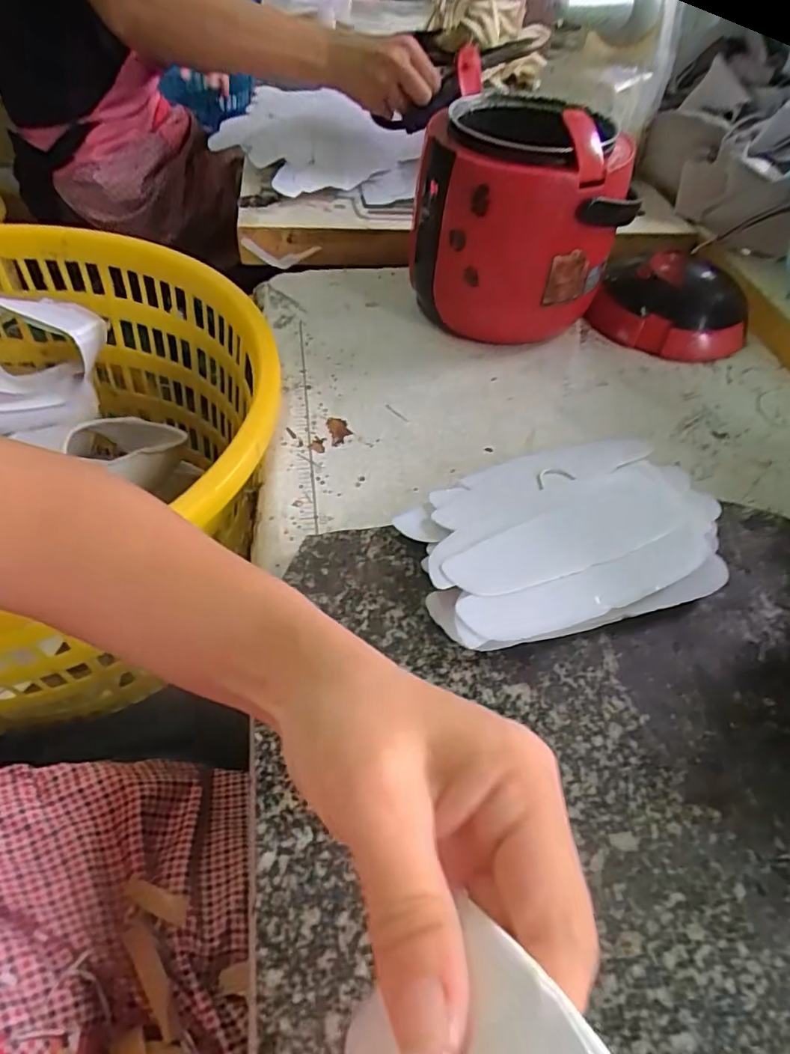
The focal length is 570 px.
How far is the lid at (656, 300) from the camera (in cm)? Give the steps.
Opposite edges: (584, 315), (747, 314)
Real size ~ 16.7 cm
Apparent size = sqrt((747 - 584)**2 + (315 - 314)**2) = 163 px
Depth = focal length * real size / apparent size = 570 * 16.7 / 163 = 58.4 cm
